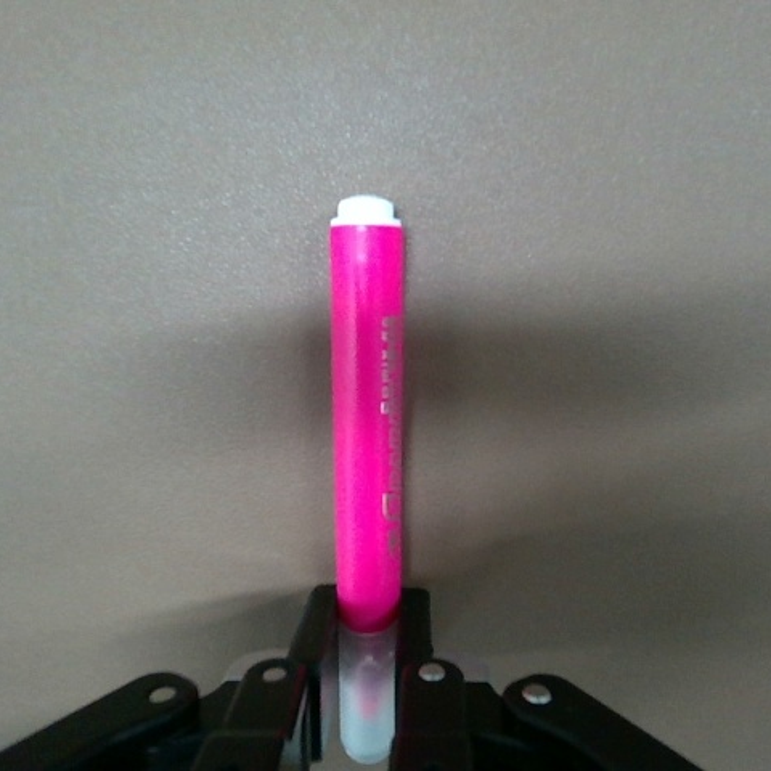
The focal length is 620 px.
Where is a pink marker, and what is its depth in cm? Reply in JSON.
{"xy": [367, 240], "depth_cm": 12.4}
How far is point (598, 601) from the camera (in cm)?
15.0
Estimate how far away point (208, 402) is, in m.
0.142
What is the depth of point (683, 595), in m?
0.149
